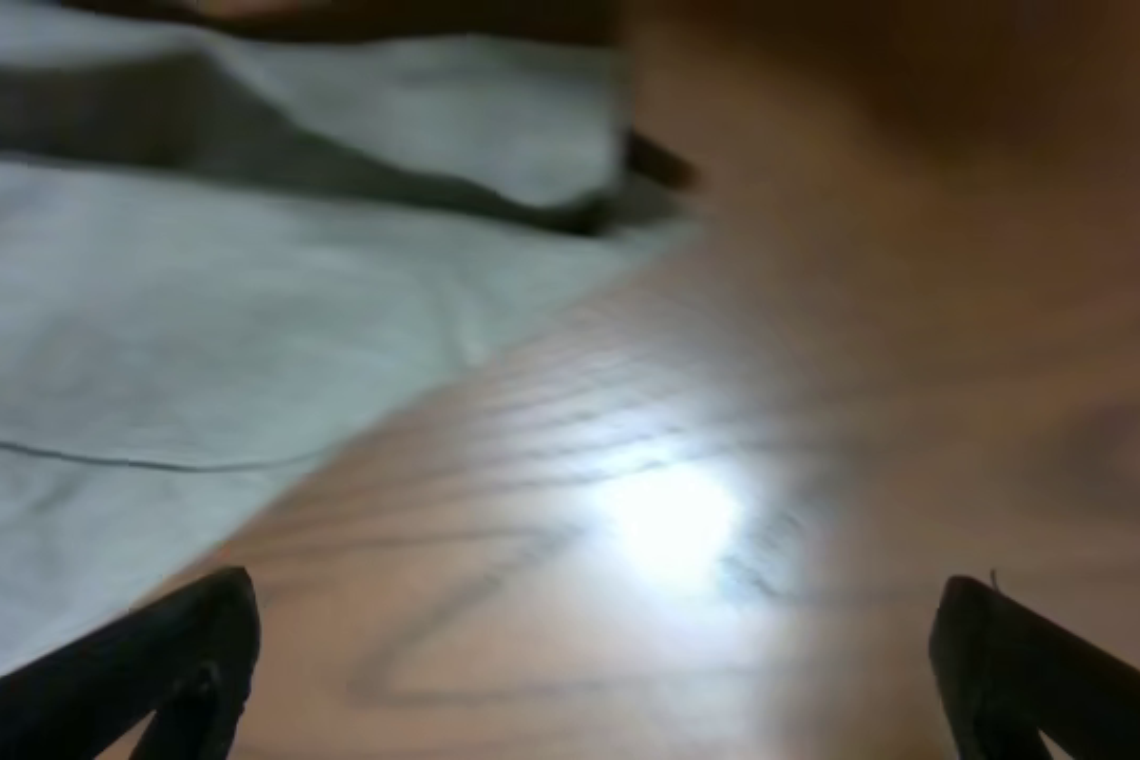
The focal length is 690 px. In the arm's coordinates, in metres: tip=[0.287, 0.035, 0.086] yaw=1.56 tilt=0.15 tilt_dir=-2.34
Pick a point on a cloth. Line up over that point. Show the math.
Cloth: pixel (248, 241)
Going straight down, the gripper lands at: (636, 386)
Error right in the image ≈ -0.106 m
Error up in the image ≈ 0.038 m
Image right, in the arm's axes = (cos(yaw), sin(yaw)) = (cos(1.56), sin(1.56)) = (0.011, 1.000)
Image up, in the arm's axes = (-sin(yaw), cos(yaw)) = (-1.000, 0.011)
Move = error right × image right + error up × image up = -0.106 × (0.011, 1.000) + 0.038 × (-1.000, 0.011) = (-0.039, -0.106) m
New position = tip + move = (0.287, 0.035) + (-0.039, -0.106) = (0.248, -0.071) m
Length of the move = √((-0.039)² + (-0.106)²) = 0.113 m
Already lined up (within 0.02 m)? 0.113 ≥ 0.02, so no
